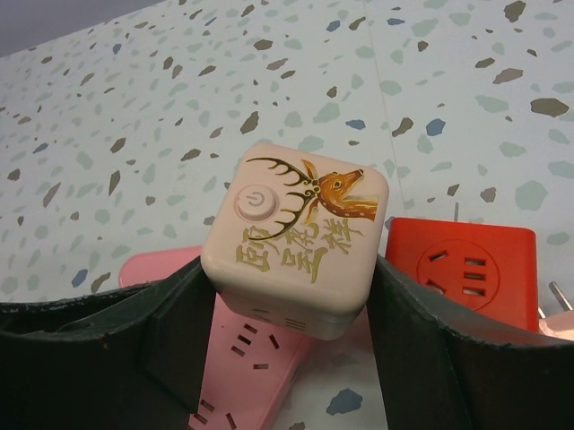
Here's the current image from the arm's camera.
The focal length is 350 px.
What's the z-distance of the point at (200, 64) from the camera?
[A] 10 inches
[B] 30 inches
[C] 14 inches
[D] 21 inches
C

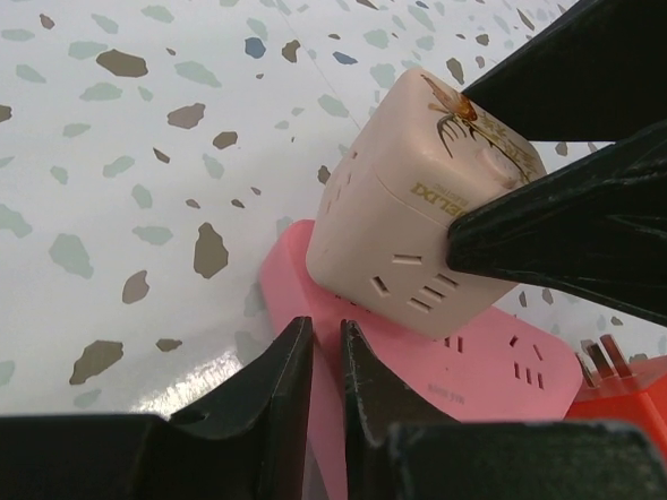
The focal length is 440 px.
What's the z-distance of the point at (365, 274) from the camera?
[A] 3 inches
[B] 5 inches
B

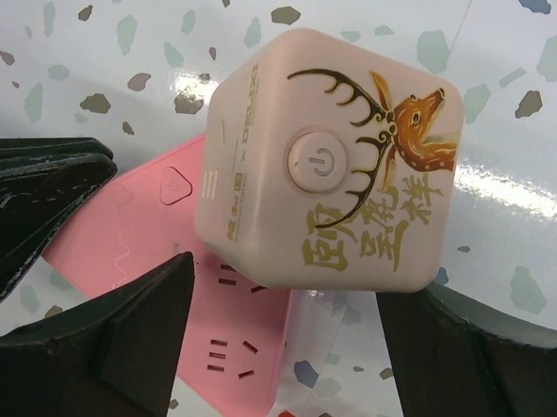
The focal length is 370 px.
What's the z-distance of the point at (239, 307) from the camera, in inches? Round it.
6 inches

